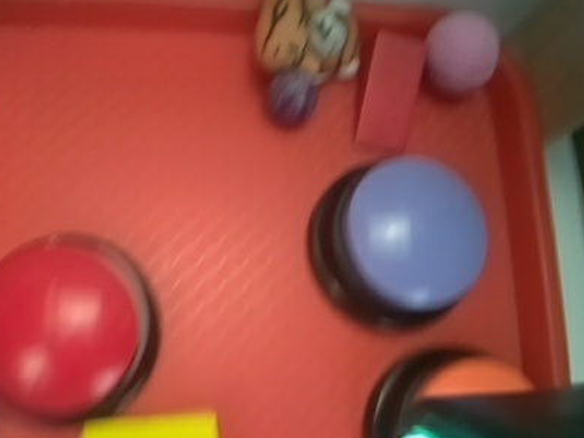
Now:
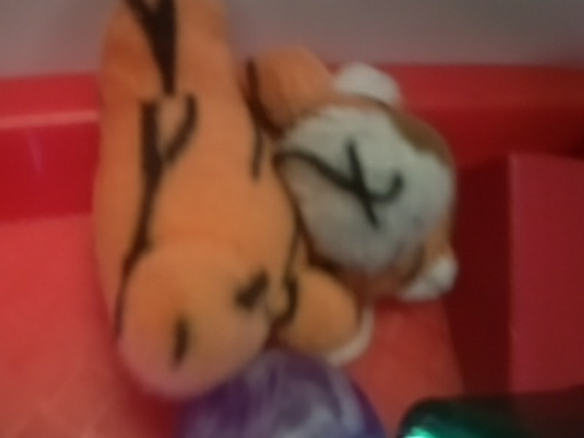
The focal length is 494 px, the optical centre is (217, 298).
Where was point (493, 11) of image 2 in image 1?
out of view
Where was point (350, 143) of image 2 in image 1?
[323, 18]
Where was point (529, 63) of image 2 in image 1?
[414, 4]
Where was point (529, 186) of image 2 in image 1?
[382, 42]
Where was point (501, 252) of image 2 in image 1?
[370, 61]
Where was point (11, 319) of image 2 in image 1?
[226, 59]
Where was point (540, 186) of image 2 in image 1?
[385, 42]
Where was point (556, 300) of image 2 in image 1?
[383, 77]
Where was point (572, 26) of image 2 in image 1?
out of view
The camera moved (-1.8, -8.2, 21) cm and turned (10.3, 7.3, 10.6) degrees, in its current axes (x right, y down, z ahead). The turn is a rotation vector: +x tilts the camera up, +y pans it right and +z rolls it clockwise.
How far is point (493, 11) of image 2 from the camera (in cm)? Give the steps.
In image 1: out of view, so can't triangulate
Depth ≈ 8.6 cm
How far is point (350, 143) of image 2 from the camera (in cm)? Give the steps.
In image 1: (323, 18)
Lens distortion: too large to triangulate
Depth ≈ 6.0 cm
